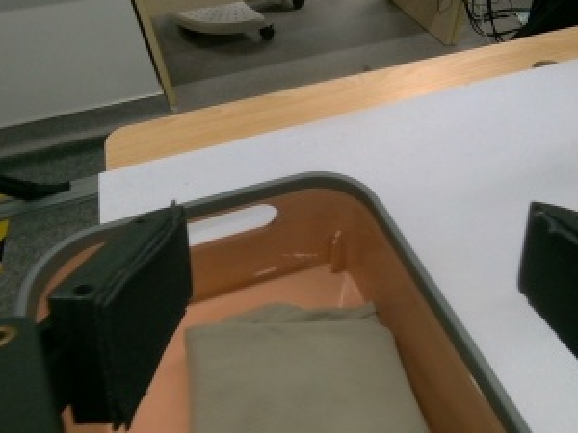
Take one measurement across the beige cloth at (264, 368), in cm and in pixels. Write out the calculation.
True size ≈ 11.7 cm
Edge pixels: (189, 368), (401, 368)
Size in pixels = 401 - 189 = 212 px
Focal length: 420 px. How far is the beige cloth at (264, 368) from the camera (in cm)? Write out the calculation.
Distance = focal length * true size / size in pixels = 420 * 11.7 / 212 = 23.2 cm
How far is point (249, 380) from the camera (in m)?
0.219
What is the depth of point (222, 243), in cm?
27.3
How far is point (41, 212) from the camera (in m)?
1.176
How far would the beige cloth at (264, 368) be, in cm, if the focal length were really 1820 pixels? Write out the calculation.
Distance = focal length * true size / size in pixels = 1820 * 11.7 / 212 = 100.4 cm
